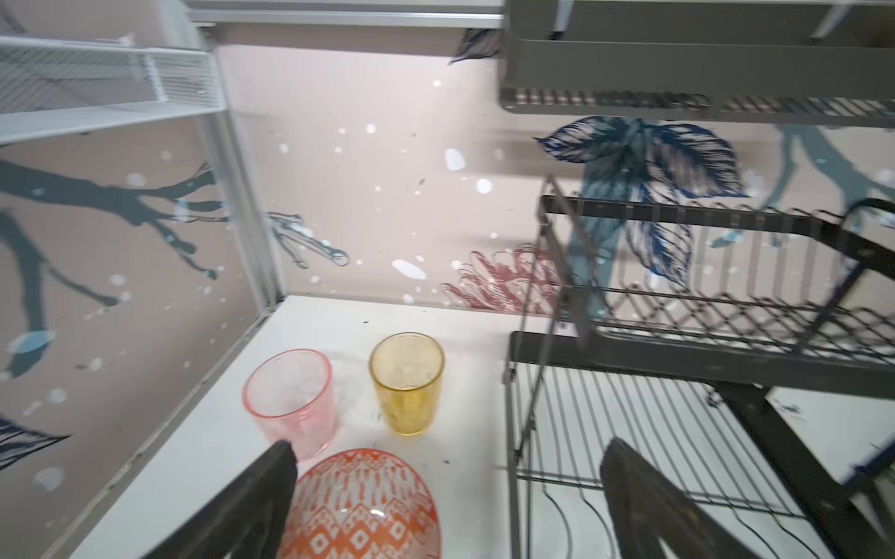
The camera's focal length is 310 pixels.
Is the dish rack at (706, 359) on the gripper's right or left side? I'd say right.
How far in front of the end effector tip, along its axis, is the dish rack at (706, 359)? Roughly 5.3 cm.
